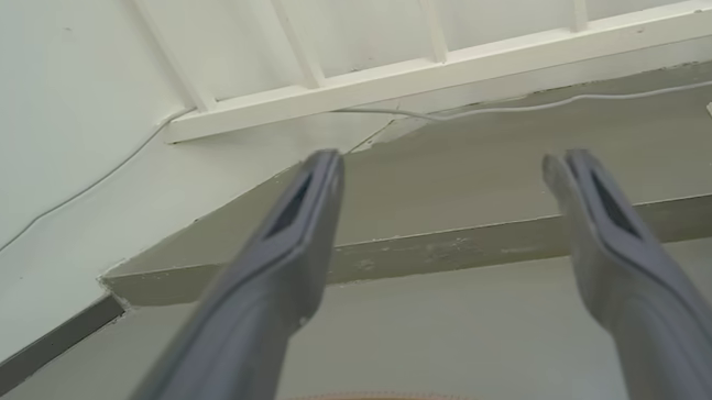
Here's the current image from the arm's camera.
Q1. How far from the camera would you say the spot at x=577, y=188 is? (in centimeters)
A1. 9.1 cm

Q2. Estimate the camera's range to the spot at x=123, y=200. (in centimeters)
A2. 90.2 cm

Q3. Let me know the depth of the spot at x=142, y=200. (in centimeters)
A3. 91.6 cm

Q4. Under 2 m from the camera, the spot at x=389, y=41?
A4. Yes

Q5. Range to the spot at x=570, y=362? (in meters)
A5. 0.587 m

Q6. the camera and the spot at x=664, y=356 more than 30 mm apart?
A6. Yes

